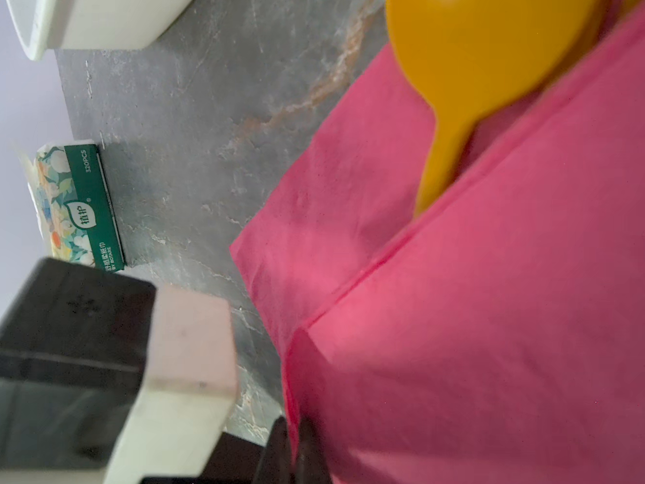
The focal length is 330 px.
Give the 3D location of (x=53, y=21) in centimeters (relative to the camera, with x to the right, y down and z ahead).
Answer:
(-10.7, -8.2, 12.2)

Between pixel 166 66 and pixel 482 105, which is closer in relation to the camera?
pixel 482 105

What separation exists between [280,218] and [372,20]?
75 mm

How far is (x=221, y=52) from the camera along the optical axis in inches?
5.94

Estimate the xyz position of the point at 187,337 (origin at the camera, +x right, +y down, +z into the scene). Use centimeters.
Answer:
(-3.0, 2.0, 7.1)

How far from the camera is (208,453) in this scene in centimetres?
7.1

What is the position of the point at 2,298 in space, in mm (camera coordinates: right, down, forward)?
(-484, 80, 450)

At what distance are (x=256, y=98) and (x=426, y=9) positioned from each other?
88mm

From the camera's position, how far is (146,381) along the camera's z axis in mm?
58

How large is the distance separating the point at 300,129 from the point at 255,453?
0.395 feet

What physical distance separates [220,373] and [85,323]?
0.028 meters

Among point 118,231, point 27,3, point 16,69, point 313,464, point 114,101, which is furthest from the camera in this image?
point 16,69

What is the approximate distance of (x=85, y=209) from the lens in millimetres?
338

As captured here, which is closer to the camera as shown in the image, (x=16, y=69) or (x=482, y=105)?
(x=482, y=105)

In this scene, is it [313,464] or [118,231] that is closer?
[313,464]

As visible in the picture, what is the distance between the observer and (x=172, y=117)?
0.201 metres

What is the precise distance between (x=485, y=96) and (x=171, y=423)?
0.090 m

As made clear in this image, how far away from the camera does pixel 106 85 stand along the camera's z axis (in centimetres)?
28.3

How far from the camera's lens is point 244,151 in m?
0.156

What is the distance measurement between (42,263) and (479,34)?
0.098 m

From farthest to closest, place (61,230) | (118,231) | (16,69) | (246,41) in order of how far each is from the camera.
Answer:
(16,69) > (118,231) > (61,230) > (246,41)

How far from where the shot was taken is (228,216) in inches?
7.08

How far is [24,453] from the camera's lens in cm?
5.7
